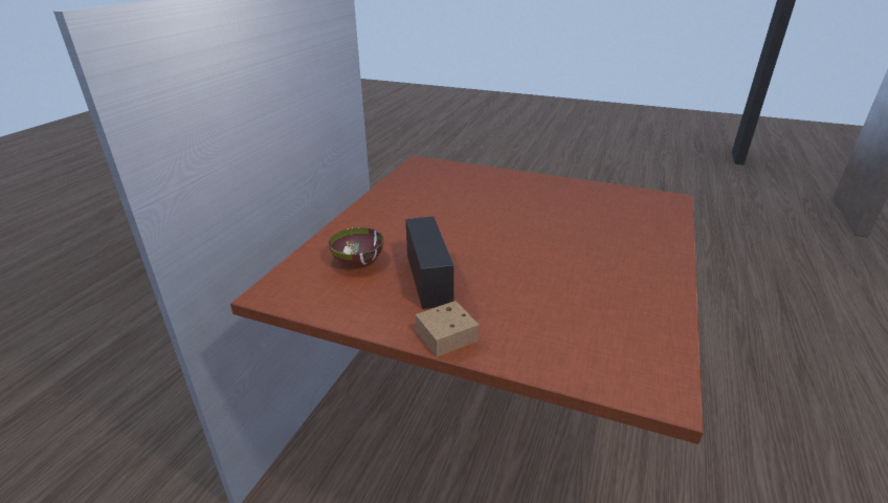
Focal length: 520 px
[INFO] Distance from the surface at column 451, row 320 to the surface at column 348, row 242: 15.1 inches
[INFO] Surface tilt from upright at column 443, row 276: 0°
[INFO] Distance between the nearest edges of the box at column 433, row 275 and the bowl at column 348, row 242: 2.0 inches
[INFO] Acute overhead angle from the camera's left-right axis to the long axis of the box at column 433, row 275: 78°
